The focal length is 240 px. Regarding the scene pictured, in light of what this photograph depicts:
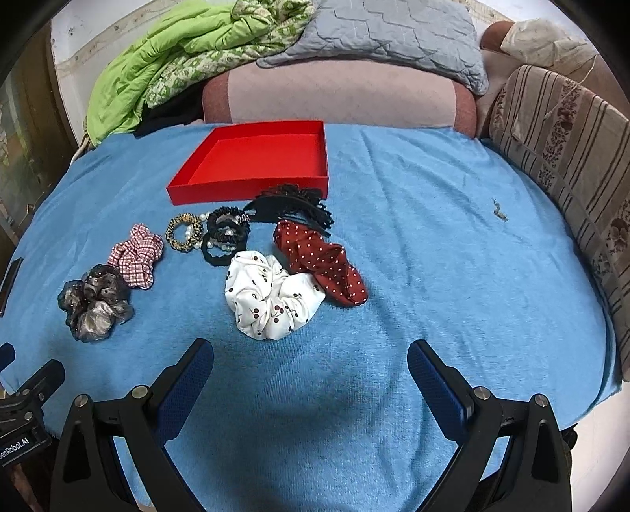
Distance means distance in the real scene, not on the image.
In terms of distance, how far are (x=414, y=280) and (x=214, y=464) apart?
251mm

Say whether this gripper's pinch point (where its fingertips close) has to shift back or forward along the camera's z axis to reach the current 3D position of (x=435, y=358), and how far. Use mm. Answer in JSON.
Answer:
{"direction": "back", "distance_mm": 43}

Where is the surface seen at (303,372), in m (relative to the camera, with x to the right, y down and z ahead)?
(-0.006, 0.079, 0.180)

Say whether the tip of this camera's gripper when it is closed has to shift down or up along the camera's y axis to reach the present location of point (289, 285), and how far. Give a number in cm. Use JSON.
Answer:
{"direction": "up", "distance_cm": 2.6}

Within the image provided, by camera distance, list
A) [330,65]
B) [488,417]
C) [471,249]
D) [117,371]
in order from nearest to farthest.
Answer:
[488,417], [117,371], [471,249], [330,65]

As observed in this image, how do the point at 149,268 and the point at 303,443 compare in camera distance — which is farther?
the point at 149,268

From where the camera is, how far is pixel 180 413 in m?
0.068

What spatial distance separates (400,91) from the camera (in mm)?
469

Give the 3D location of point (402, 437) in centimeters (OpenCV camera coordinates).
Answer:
(7.0, 12.7, 14.5)

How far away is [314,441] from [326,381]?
4.9 cm

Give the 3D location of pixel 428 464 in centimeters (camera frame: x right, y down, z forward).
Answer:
(9.3, 15.2, 12.8)

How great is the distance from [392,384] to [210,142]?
50.7cm

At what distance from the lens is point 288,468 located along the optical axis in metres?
0.134

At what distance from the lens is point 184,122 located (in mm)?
555

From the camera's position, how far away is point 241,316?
0.180 m

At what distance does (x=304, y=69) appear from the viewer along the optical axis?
453 millimetres

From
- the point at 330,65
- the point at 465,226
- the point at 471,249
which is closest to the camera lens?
the point at 471,249

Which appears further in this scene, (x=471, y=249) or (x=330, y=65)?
(x=330, y=65)

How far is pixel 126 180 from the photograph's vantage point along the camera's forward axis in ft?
1.229

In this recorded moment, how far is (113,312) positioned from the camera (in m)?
0.181

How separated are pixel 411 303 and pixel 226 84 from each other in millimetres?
665

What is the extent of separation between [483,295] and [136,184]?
1.917ft

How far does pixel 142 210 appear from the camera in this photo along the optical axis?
313 mm

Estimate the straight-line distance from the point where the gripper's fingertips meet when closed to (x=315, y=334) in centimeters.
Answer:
7.3

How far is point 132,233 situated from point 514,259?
0.509 meters

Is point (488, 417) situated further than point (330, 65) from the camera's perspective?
No

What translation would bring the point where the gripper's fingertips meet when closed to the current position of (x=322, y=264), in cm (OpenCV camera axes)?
(0.8, -4.3, 5.6)
